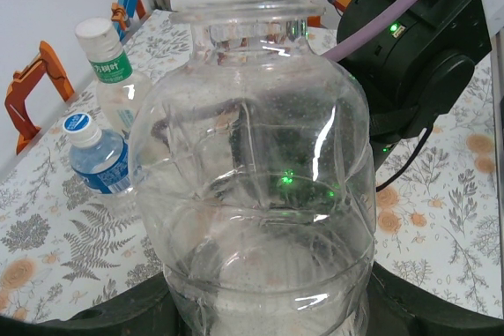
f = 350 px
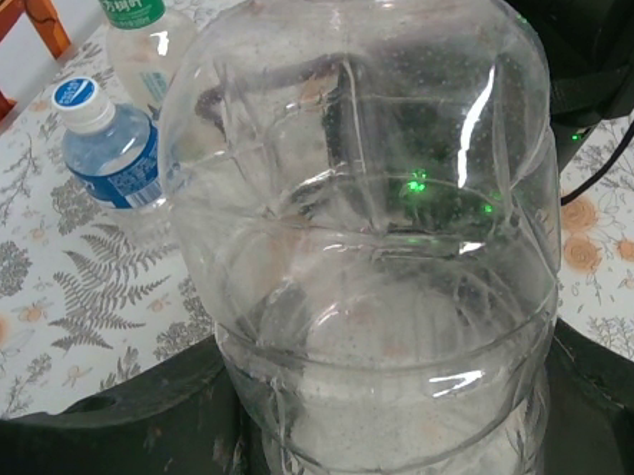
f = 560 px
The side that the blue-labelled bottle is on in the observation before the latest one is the left.
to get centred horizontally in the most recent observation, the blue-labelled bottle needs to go right.
